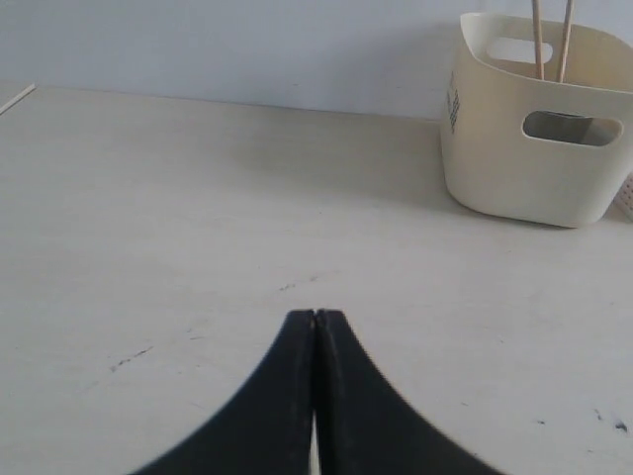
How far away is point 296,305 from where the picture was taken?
0.366 meters

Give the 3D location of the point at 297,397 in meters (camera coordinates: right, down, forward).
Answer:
(-0.003, 0.029, 0.078)

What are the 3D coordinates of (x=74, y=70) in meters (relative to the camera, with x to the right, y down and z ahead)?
(-0.317, -0.191, 0.651)

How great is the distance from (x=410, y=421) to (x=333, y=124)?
587mm

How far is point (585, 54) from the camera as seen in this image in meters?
0.579

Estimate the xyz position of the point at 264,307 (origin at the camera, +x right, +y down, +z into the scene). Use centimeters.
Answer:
(-3.7, 6.8, 36.3)

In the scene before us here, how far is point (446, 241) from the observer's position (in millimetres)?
447

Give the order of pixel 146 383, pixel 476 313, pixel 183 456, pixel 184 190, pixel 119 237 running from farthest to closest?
pixel 184 190 > pixel 119 237 > pixel 476 313 > pixel 146 383 > pixel 183 456

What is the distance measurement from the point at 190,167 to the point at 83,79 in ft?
0.852

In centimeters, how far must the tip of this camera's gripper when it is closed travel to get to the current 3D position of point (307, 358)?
2.9

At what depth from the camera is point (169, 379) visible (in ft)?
1.006

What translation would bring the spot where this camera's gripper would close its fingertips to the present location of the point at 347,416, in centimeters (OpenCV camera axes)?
(0.3, -0.2, -4.7)

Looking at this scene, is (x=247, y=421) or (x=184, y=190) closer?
(x=247, y=421)

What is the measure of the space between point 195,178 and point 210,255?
0.409 feet

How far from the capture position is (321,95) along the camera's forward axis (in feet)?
2.171

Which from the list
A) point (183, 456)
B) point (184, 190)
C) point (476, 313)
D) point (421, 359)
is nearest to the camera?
point (183, 456)

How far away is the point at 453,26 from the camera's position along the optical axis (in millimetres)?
607

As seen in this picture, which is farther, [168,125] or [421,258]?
[168,125]

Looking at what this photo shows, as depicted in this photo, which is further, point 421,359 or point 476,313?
point 476,313

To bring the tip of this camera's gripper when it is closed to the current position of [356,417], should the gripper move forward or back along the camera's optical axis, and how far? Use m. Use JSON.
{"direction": "back", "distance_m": 0.047}

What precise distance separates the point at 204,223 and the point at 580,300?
12.73 inches

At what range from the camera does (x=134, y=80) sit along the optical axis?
65.6cm

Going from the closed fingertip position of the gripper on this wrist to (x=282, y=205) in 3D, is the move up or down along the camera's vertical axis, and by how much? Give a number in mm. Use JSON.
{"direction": "up", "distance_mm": 42}

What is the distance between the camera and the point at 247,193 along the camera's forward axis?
0.487m

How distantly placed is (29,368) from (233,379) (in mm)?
127

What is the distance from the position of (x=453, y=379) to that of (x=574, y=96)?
0.244 meters

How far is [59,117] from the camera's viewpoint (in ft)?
1.940
